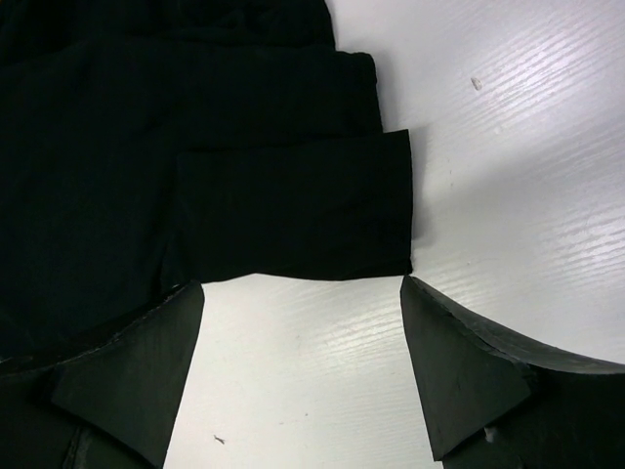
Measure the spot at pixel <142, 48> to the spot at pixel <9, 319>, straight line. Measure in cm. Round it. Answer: 41
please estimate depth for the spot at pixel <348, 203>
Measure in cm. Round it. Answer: 25
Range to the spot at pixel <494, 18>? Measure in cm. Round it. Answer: 20
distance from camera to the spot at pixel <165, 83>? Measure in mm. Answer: 291
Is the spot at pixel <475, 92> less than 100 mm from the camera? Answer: nope
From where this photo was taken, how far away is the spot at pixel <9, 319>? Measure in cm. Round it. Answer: 49
